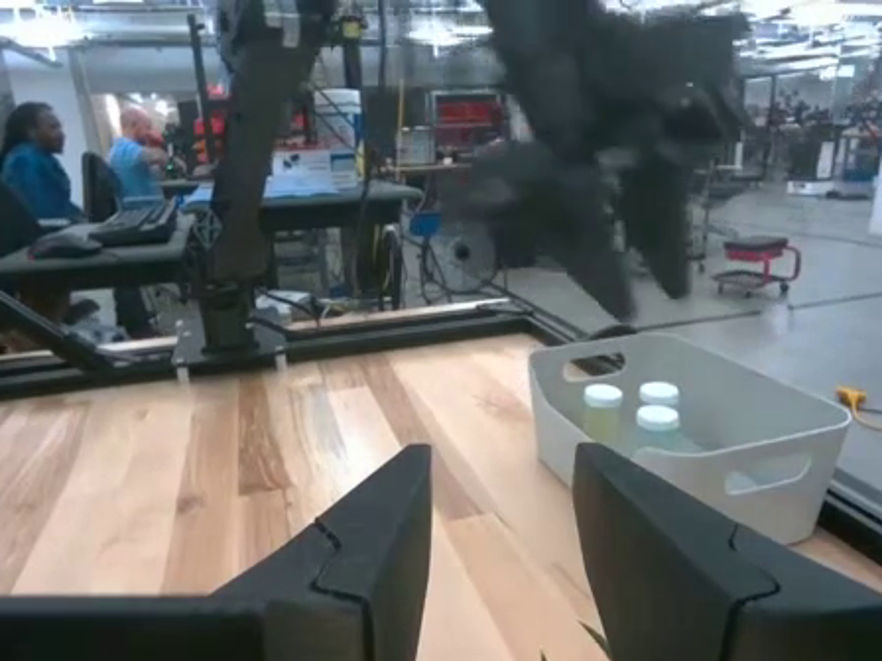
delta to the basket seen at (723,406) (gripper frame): 8 inches right, 6 inches down, 14 inches forward.
